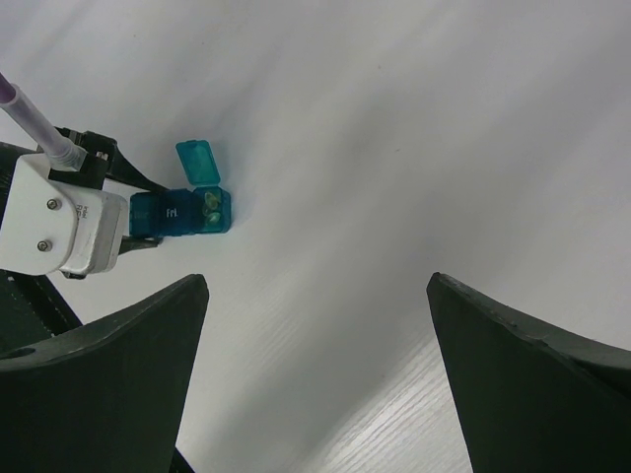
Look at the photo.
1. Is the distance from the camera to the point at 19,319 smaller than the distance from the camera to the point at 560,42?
no
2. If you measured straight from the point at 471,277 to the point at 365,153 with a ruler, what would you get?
0.133 meters
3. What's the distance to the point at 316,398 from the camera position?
0.315 meters
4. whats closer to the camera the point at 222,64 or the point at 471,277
the point at 471,277
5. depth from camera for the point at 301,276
0.327 meters
